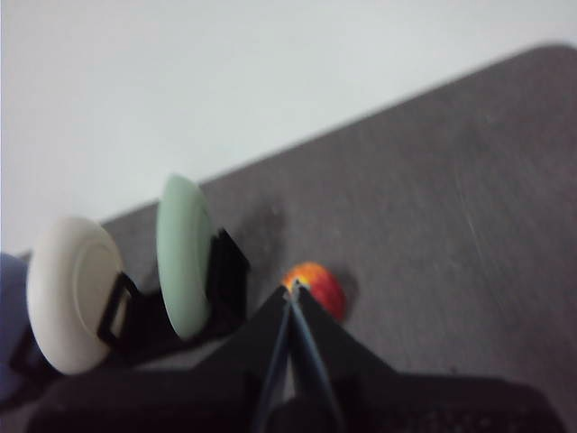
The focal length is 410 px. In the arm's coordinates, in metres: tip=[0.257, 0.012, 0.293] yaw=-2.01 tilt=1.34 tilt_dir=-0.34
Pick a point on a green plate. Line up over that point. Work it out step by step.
Green plate: pixel (183, 221)
Spot straight below the gripper: below the image
Error right in the image ≈ -0.161 m
Error up in the image ≈ 0.238 m
Image right, in the arm's axes = (cos(yaw), sin(yaw)) = (cos(-2.01), sin(-2.01)) = (-0.425, -0.905)
Image up, in the arm's axes = (-sin(yaw), cos(yaw)) = (0.905, -0.425)
Move = error right × image right + error up × image up = -0.161 × (-0.425, -0.905) + 0.238 × (0.905, -0.425) = (0.284, 0.045) m
Goal = tip + move = (0.257, 0.012) + (0.284, 0.045) = (0.541, 0.057) m
Length of the move = √(0.284² + 0.045²) = 0.288 m
Lined up to begin with (within 0.02 m)? 0.288 ≥ 0.02, so no
